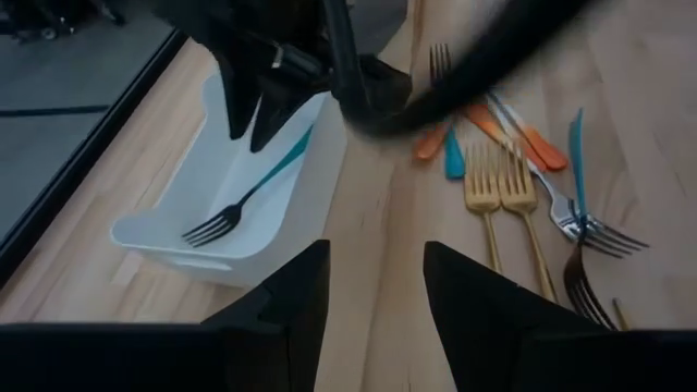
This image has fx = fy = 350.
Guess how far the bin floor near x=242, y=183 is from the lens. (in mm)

359 mm.

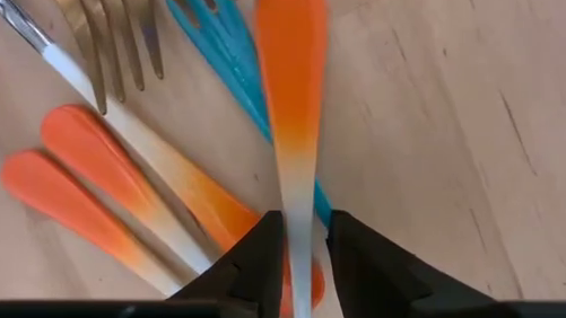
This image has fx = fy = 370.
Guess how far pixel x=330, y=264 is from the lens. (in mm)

109 mm.

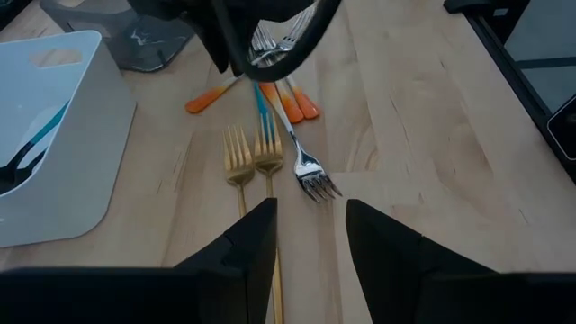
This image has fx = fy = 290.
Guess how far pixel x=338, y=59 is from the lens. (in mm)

356 mm.

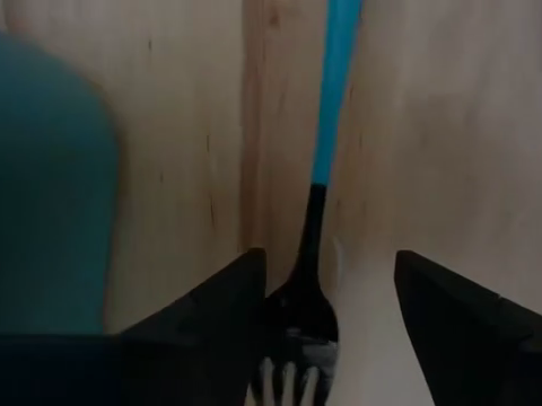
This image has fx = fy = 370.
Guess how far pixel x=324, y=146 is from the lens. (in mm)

111 mm.

